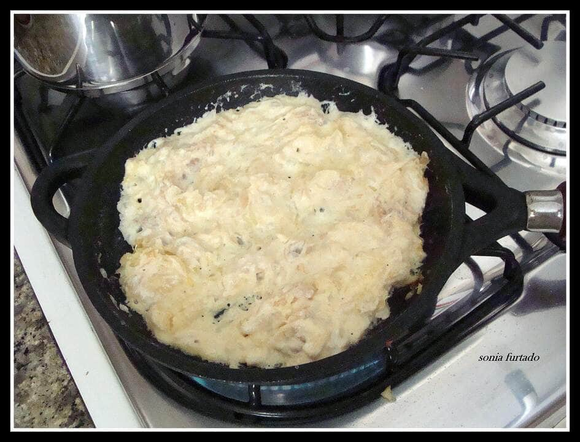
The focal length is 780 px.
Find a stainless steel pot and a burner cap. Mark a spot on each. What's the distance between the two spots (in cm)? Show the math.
Stainless steel pot: at (104, 48), depth: about 60.9 cm
Burner cap: at (536, 72), depth: about 63.4 cm
Difference across the image: about 34.4 cm
Depth difference = 63.4 - 60.9 = 2.5 cm
Distance = sqrt(difference across the image^2 + depth difference^2) = sqrt(34.4^2 + 2.5^2) = 34.5 cm
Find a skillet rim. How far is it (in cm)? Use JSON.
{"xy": [280, 372], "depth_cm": 49.6}
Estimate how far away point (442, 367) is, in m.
0.554
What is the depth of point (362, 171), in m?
0.598
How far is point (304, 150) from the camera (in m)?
0.615
